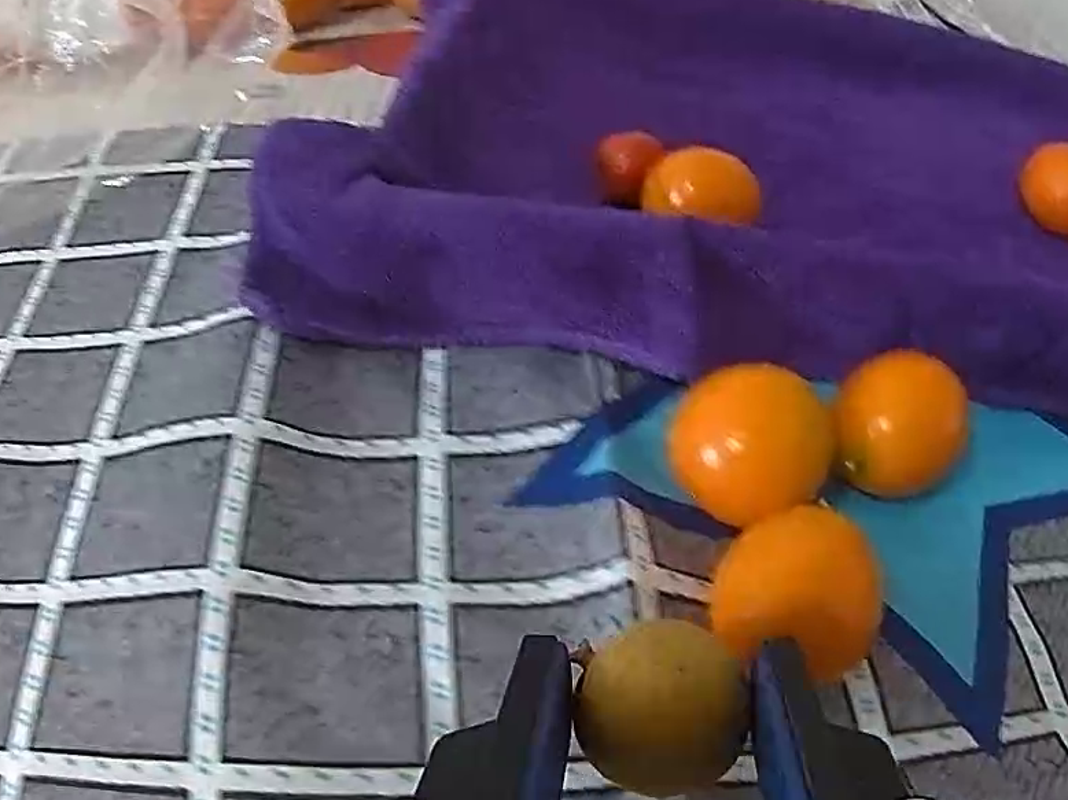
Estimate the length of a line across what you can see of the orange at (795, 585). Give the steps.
True size ≈ 3.1 cm
Opposite edges: (718, 561), (882, 612)
Size in the image = √((882 − 718)² + (612 − 561)²) = 172 px
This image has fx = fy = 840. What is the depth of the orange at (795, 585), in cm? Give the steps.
Distance = focal length × true size ÷ size in the image = 840 × 3.1 ÷ 172 = 15.1 cm
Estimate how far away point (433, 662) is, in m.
0.148
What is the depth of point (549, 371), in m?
0.201
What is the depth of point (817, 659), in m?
0.142
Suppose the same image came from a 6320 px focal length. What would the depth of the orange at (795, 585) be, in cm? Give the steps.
Distance = focal length × true size ÷ size in the image = 6320 × 3.1 ÷ 172 = 113.9 cm
